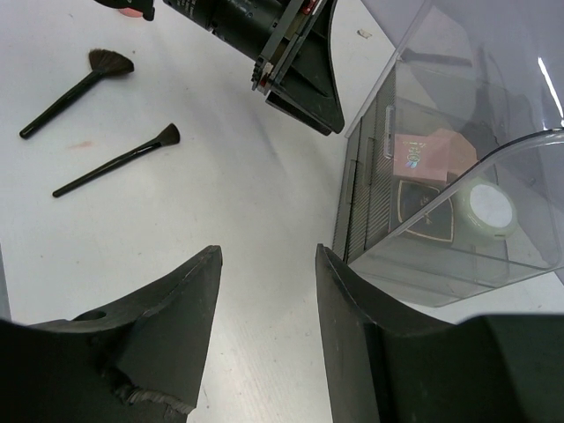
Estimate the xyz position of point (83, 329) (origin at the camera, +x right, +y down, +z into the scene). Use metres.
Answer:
(-0.036, 0.020, 0.062)

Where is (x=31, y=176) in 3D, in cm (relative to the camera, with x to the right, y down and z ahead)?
(-30.6, -4.9, 41.6)

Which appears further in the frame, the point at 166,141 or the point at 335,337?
the point at 166,141

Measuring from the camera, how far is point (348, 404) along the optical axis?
84mm

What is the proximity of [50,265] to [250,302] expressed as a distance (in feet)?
0.742

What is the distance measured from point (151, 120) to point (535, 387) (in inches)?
20.76

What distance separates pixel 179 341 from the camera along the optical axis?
9.0cm

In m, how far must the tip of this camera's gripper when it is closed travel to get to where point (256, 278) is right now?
0.281

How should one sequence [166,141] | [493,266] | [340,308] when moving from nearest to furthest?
1. [340,308]
2. [493,266]
3. [166,141]

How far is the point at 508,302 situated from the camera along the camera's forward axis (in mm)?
488

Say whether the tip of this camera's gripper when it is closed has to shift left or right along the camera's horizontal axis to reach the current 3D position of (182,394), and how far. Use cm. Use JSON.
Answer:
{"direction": "left", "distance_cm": 2.1}

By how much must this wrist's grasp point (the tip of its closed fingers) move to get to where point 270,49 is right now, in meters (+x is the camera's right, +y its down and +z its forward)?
(-0.004, -0.162, 0.150)

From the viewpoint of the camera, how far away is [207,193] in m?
0.458

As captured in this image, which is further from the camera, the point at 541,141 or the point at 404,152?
the point at 404,152

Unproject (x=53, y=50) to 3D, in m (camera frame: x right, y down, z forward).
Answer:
(-0.339, -0.246, 0.505)

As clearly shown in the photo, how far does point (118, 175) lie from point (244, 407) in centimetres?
31.6

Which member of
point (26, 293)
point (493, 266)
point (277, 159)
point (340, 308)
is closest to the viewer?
point (340, 308)

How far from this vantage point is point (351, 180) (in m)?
0.464

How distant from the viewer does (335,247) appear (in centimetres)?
45.2

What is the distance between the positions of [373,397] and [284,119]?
0.513 meters

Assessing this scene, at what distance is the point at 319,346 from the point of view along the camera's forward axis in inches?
15.88

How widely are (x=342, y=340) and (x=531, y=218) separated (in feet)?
1.151

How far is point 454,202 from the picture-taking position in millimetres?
363

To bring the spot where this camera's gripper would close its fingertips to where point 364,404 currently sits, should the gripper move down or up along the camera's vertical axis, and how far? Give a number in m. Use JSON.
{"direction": "down", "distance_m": 0.023}

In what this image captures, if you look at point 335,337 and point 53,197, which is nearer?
point 335,337

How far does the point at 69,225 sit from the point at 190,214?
140 millimetres

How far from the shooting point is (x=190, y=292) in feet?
0.331
